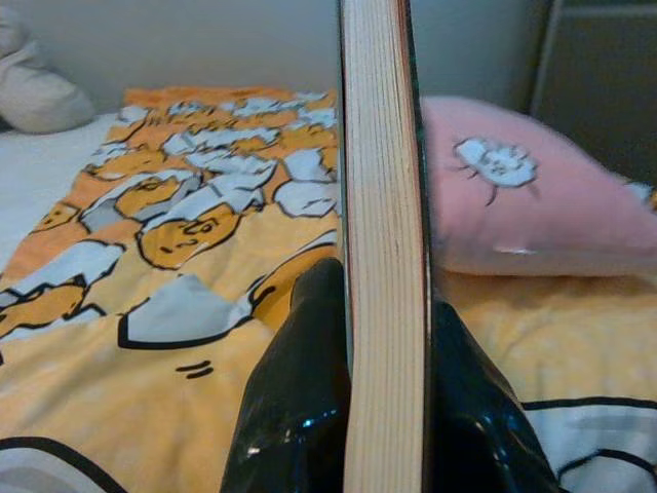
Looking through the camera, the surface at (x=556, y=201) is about 378 mm away.
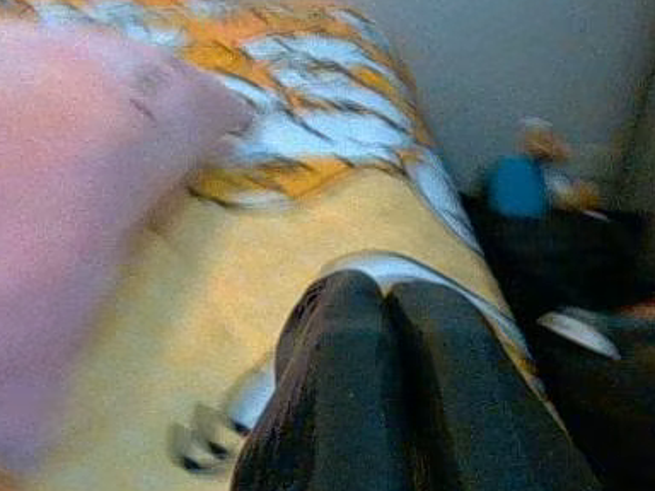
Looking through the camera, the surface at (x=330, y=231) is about 502 mm away.
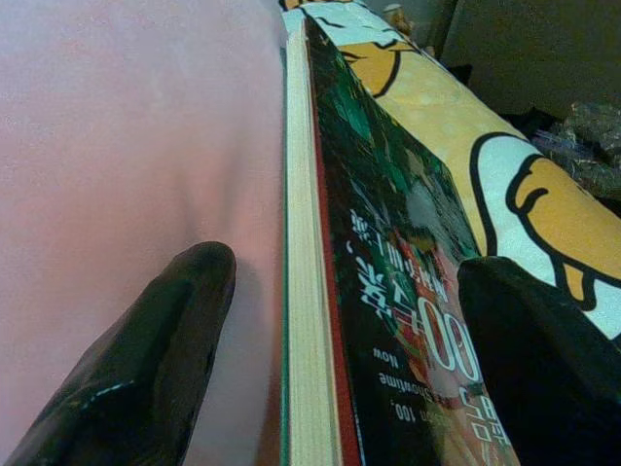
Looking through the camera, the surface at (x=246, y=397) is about 98 mm away.
